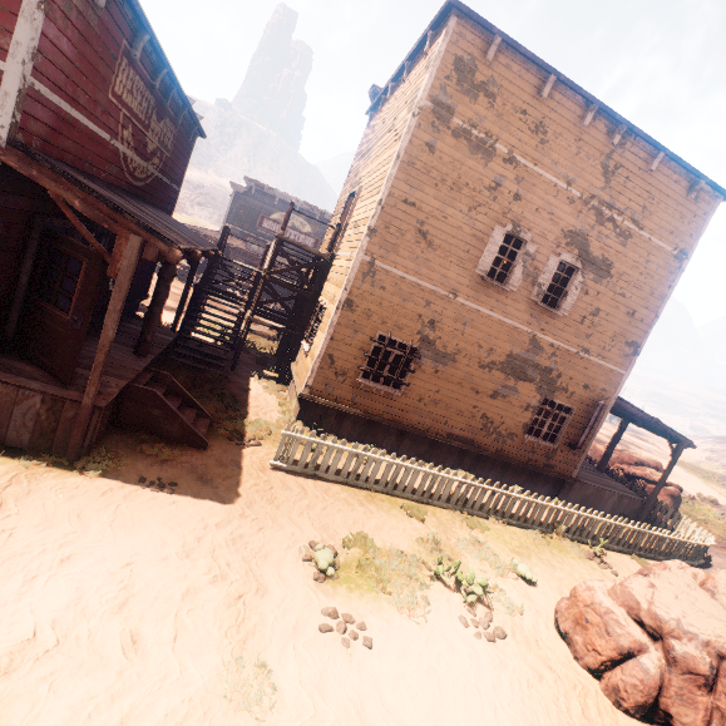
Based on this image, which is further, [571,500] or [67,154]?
[571,500]

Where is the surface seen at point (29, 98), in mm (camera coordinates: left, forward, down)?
(4436, 5244, -3525)

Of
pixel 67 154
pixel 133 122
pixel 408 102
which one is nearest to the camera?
pixel 67 154

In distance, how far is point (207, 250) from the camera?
29.8 feet

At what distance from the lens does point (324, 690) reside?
4410mm

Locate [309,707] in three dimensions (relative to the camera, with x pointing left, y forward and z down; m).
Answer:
(0.55, 4.15, 3.53)

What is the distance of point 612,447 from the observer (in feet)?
56.2

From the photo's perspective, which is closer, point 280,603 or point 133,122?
point 280,603

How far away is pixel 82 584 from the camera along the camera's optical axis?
442 centimetres

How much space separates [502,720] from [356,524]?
3.55 meters

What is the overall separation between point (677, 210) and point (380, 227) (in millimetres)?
9426

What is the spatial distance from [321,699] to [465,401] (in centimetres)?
913

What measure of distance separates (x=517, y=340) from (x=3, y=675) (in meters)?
12.2

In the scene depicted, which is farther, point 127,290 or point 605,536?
point 605,536

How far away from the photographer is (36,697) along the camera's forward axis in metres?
3.33

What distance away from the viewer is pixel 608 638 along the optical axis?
6.23 meters

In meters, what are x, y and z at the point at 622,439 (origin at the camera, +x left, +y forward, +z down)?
(-29.73, 46.41, 8.70)

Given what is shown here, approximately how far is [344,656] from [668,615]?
5.03 meters

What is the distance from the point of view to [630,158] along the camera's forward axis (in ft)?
37.7

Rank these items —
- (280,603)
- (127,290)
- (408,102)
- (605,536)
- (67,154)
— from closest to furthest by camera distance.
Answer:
(280,603), (127,290), (67,154), (408,102), (605,536)

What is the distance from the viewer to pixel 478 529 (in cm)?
959

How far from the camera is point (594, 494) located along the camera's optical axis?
1461 centimetres

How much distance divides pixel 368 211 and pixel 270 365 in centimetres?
785
